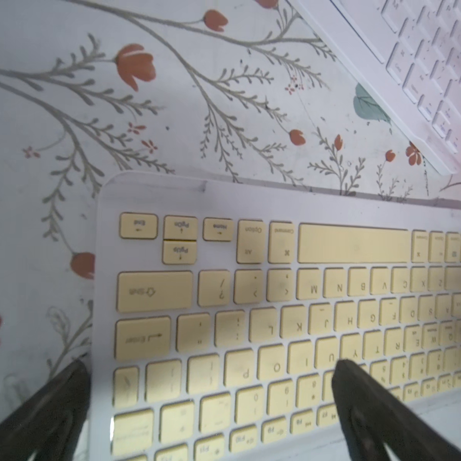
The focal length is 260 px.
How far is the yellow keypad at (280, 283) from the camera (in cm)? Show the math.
True size ≈ 1.4 cm
Edge pixels: (280, 269), (280, 301)
Apparent size = 301 - 269 = 32 px
Depth = focal length × true size / apparent size = 260 × 1.4 / 32 = 11.4 cm
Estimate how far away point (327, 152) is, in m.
0.127
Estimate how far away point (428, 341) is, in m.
0.164
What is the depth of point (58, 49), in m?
0.085
